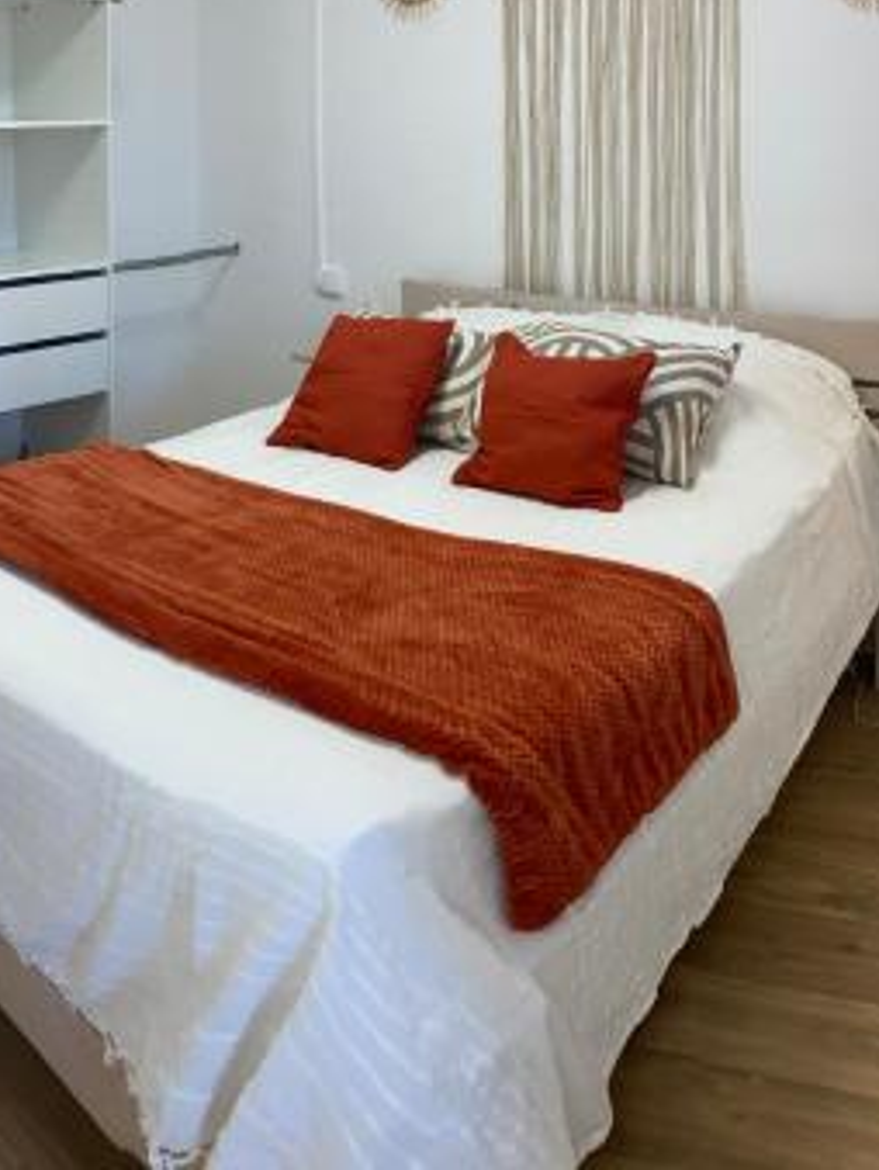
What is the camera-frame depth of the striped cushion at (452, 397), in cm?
328.3
